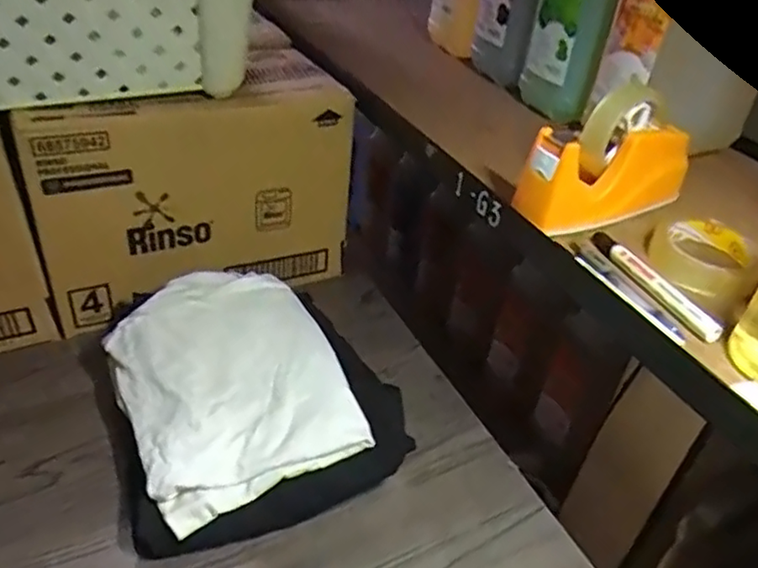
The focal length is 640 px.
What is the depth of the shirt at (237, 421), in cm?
68.9
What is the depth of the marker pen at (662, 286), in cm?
54.7
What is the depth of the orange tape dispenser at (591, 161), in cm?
61.0
